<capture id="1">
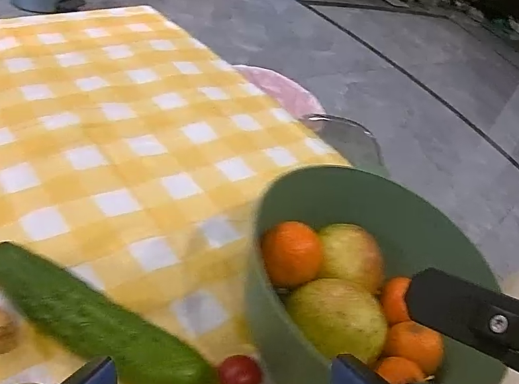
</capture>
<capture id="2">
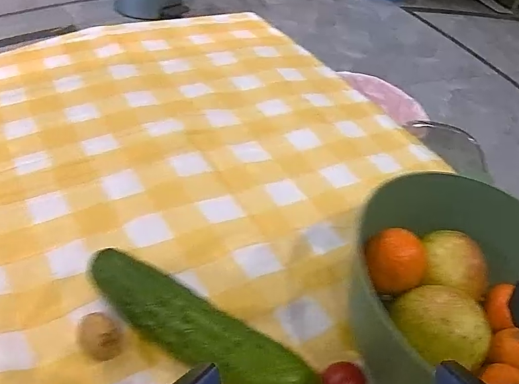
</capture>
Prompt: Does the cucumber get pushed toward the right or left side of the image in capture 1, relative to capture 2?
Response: Left.

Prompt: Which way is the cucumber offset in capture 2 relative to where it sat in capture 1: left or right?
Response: Right.

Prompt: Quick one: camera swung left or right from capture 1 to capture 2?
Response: Left.

